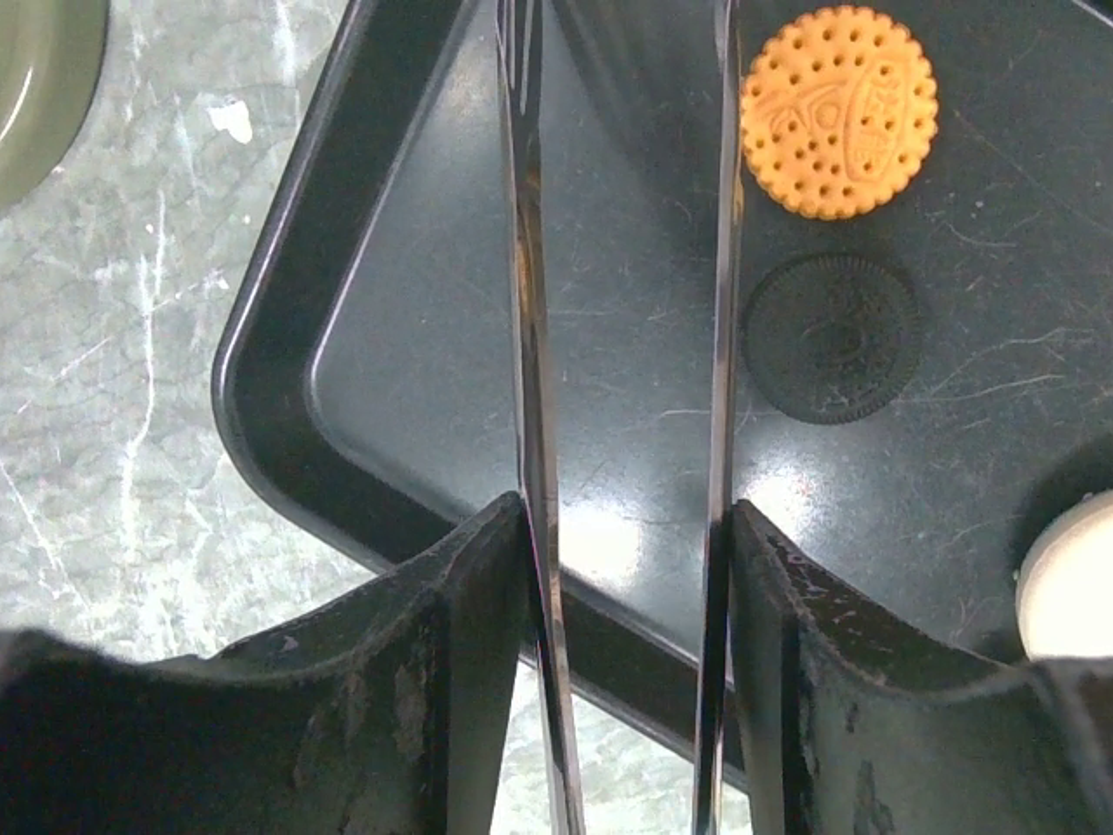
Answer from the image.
If the camera rolled a half turn around its lens axis, which side of the image would the orange cookie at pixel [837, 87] be on, left or right?
Left
Trimming one side off the image so that the dark disc is cut out, which side goes, the left or right?
Right
Which way should the dark disc slide to reach the nearer side edge of the photo, right or left?
Right
Which side of the frame should the arm head for if it wants to touch the orange cookie: right or left?
Right
Sweeping a ruler's edge bottom-to-top across the picture, which object does it meet first, the dark disc or the orange cookie?
The dark disc
